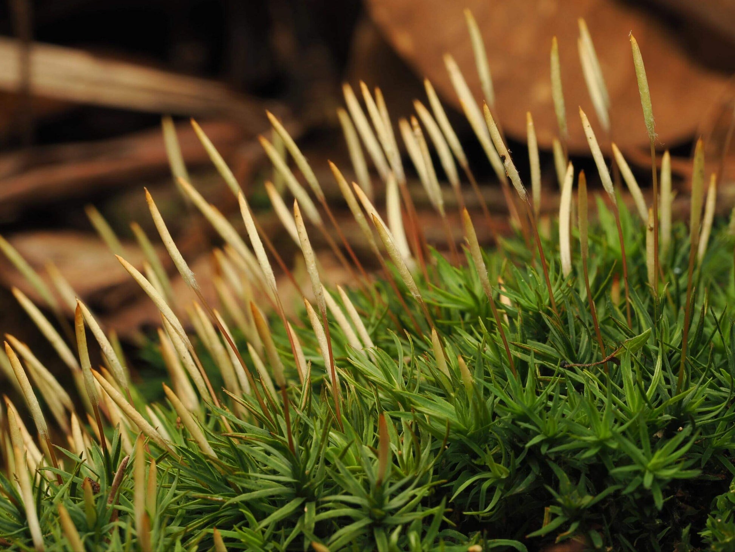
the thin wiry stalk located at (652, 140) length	2 centimetres.
